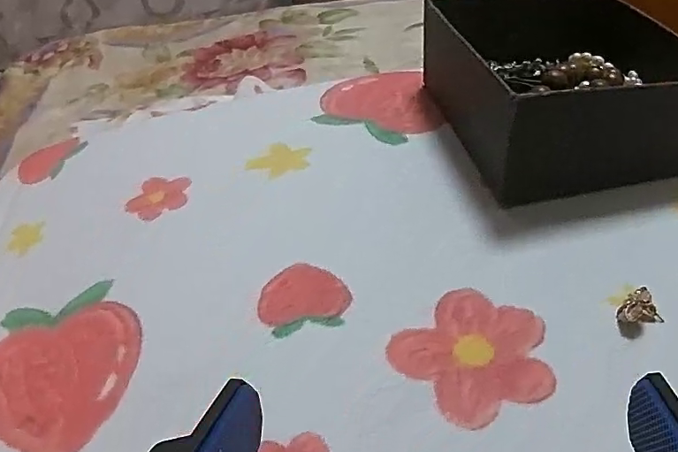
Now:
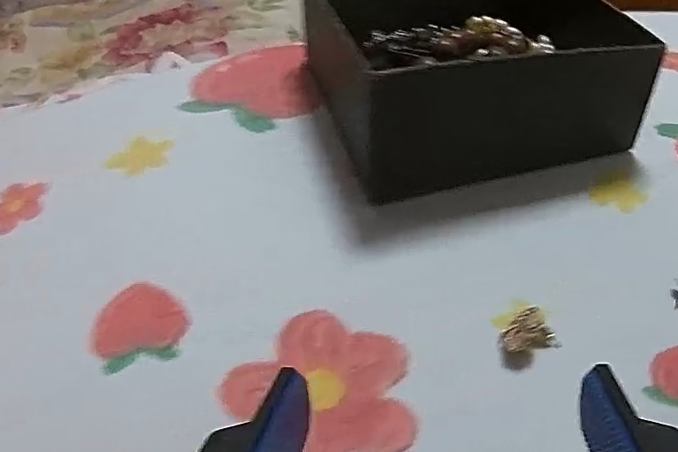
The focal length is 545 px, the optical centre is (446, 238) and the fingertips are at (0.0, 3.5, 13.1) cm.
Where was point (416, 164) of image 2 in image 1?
[538, 176]
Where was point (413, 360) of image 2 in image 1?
[547, 329]
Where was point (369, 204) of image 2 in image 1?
[500, 207]
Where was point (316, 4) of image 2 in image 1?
[445, 36]
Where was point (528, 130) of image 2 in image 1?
[628, 150]
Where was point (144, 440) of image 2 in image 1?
[316, 394]
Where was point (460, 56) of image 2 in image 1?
[570, 85]
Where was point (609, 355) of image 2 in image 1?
out of view
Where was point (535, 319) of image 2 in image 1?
[646, 296]
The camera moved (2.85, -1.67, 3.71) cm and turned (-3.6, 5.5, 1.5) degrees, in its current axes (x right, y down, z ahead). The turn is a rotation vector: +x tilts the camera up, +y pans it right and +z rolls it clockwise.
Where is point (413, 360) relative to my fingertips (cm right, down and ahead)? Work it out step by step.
Match in image 1: (547, 329)
Lens distortion: small
Without the rotation = (547, 329) rotated by (3.6, -5.5, -1.5) degrees = (495, 291)
Shift in x = 495 - 413 = 82 px
Pixels from centre = 495 - 446 = 49 px
Depth = (focal length * move right - pixels from centre * move ahead) / shift = (545 * 2.85 - 49 * 3.71) / 82 = (1553.25 - 181.79) / 82 = 1371.46 / 82 = 16.7 cm
Right of the camera = (x - centre x) * depth / focal length = (413 - 446) * 16.7 / 545 = -1.0 cm
Down from the camera = (y - centre y) * depth / focal length = (360 - 238) * 16.7 / 545 = 3.7 cm
From the fingertips = (right, down, depth) - fingertips = (-1.0, 3.7, 16.7) - (0.0, 3.5, 13.1) = (-1.0, 0.2, 3.6) cm
If I closed now, would that point be between the fingertips? no
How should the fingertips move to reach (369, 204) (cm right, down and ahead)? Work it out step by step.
Match in image 1: (500, 207)
Lens distortion: small
Without the rotation = (500, 207) rotated by (3.6, -5.5, -1.5) degrees = (446, 172)
Shift in x = 446 - 369 = 77 px
Pixels from centre = 446 - 446 = 0 px
Depth = (focal length * move right - pixels from centre * move ahead) / shift = (545 * 2.85 - 0 * 3.71) / 77 = (1553.25 - 0) / 77 = 1553.25 / 77 = 20.2 cm
Right of the camera = (x - centre x) * depth / focal length = (369 - 446) * 20.2 / 545 = -2.9 cm
Down from the camera = (y - centre y) * depth / focal length = (204 - 238) * 20.2 / 545 = -1.3 cm
From the fingertips = (right, down, depth) - fingertips = (-2.9, -1.3, 20.2) - (0.0, 3.5, 13.1) = (-2.9, -4.8, 7.1) cm
If I closed now, would that point be between the fingertips? no
